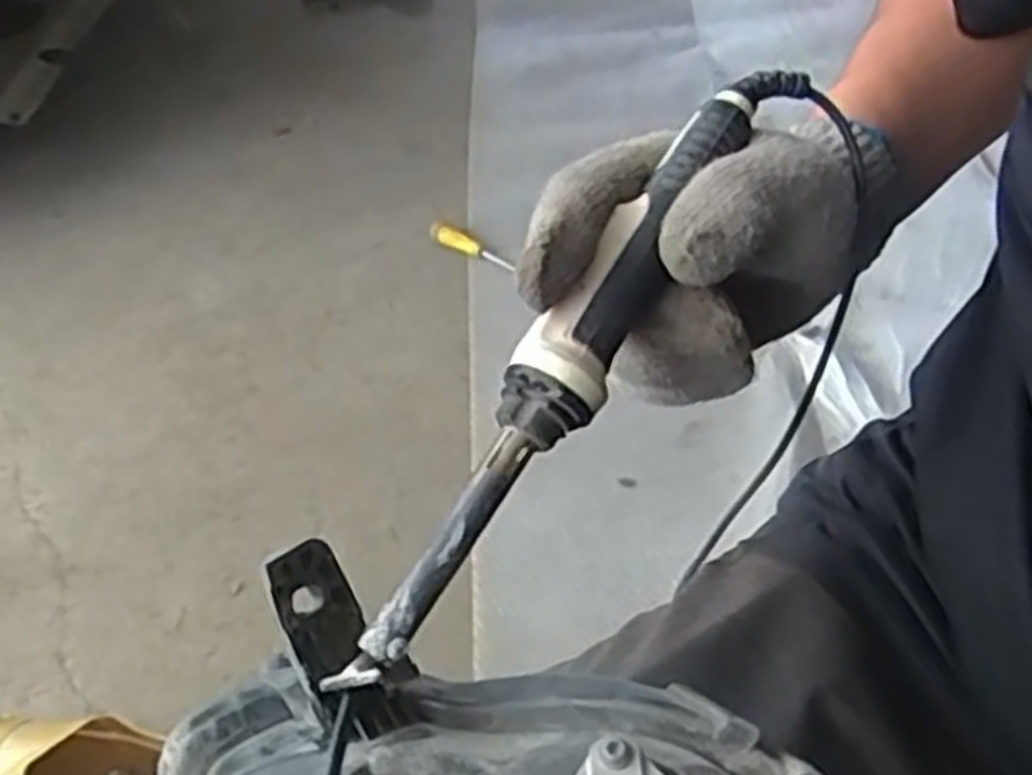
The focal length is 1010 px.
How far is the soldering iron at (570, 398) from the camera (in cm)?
30.7
